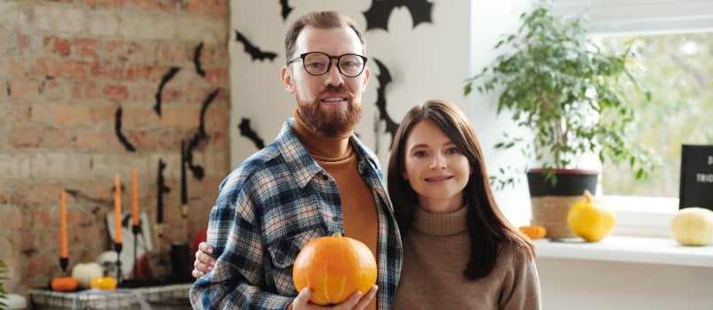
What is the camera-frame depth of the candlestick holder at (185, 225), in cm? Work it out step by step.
Edges: (184, 204), (186, 240)
Actual size across the line of sight ≈ 13.0 cm
Size in pixels = √((186 − 184)² + (240 − 204)²) = 36 px
Focal length ≈ 930 px
Distance = focal length × actual size ÷ size in pixels = 930 × 13.0 ÷ 36 = 335.8 cm
